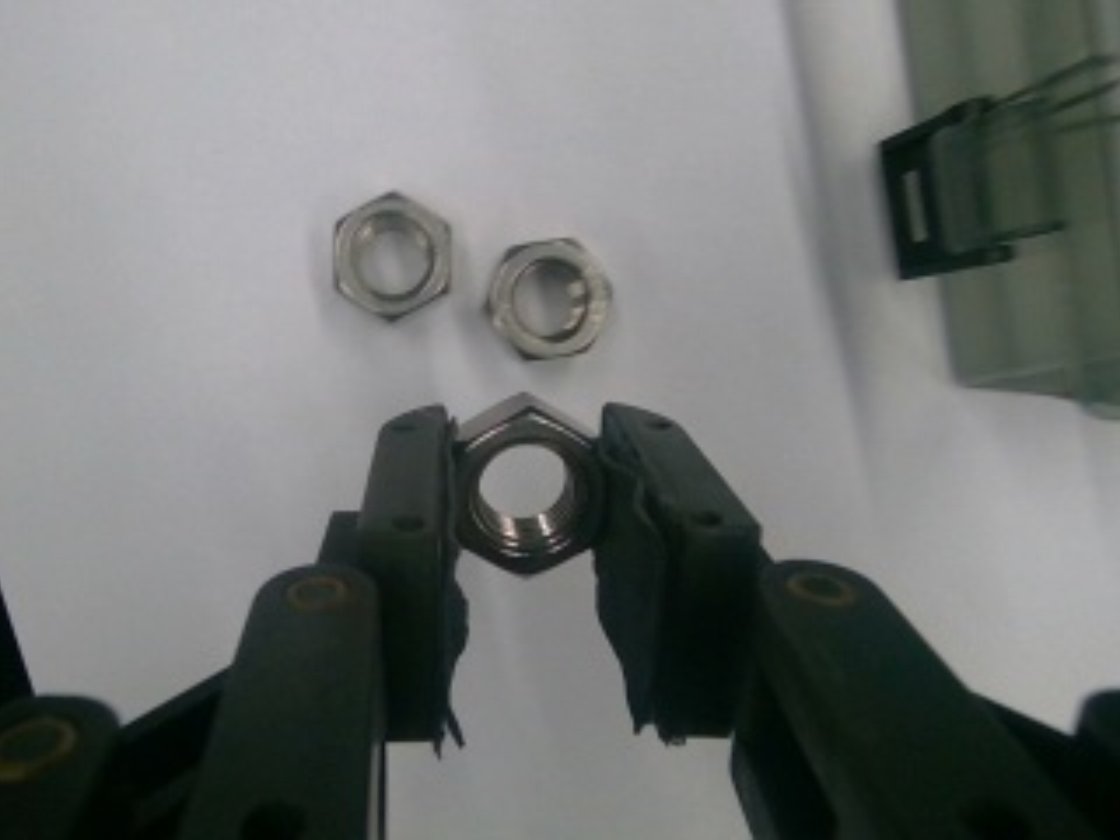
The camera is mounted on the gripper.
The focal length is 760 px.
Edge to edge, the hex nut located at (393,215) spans 2.0 centimetres.
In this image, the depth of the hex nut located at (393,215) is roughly 13.5 centimetres.
